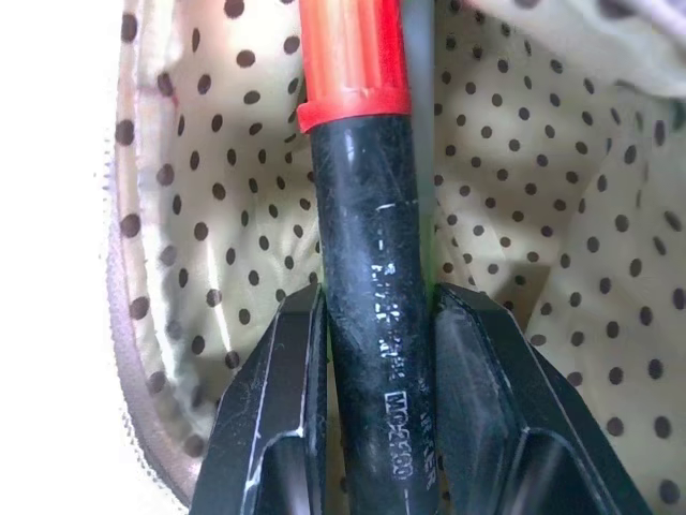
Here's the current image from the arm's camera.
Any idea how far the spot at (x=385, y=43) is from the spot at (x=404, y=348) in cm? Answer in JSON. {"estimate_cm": 5.5}
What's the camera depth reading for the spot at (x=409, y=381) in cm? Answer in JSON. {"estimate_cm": 8.1}
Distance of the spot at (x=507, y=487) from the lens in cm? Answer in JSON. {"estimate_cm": 6.1}
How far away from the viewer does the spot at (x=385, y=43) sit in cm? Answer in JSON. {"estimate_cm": 7.4}
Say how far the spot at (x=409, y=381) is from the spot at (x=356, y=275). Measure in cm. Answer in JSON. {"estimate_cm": 2.3}
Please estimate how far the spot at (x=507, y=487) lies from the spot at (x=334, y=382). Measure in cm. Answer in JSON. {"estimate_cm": 4.2}
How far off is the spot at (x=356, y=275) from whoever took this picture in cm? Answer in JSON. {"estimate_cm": 8.0}
